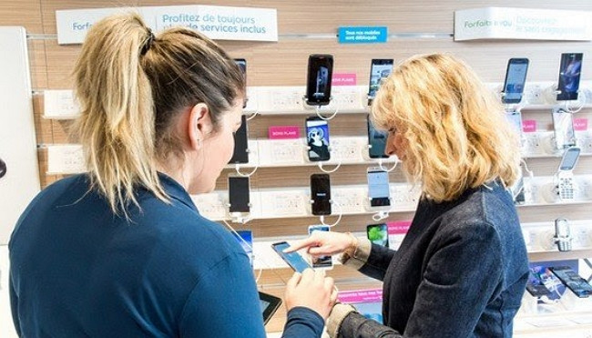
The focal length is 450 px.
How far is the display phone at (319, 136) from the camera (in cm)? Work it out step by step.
Edges: (316, 116), (319, 162)
Actual span parallel to the image plane ≈ 18.6 cm
Span in pixels = √((319 - 316)² + (162 - 116)²) = 46 px
Distance = focal length · actual span / span in pixels = 450 · 18.6 / 46 = 182.0 cm
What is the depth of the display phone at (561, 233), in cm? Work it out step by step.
Edges: (561, 218), (563, 251)
Actual span parallel to the image plane ≈ 14.6 cm
Span in pixels = √((563 - 561)² + (251 - 218)²) = 33 px
Distance = focal length · actual span / span in pixels = 450 · 14.6 / 33 = 199.1 cm
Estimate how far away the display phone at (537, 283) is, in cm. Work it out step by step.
Edges: (532, 267), (548, 295)
Actual span parallel to the image plane ≈ 14.3 cm
Span in pixels = √((548 - 532)² + (295 - 267)²) = 32 px
Distance = focal length · actual span / span in pixels = 450 · 14.3 / 32 = 201.1 cm
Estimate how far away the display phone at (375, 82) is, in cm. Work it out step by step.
Edges: (374, 58), (369, 105)
Actual span parallel to the image plane ≈ 18.7 cm
Span in pixels = √((374 - 369)² + (105 - 58)²) = 47 px
Distance = focal length · actual span / span in pixels = 450 · 18.7 / 47 = 179.0 cm
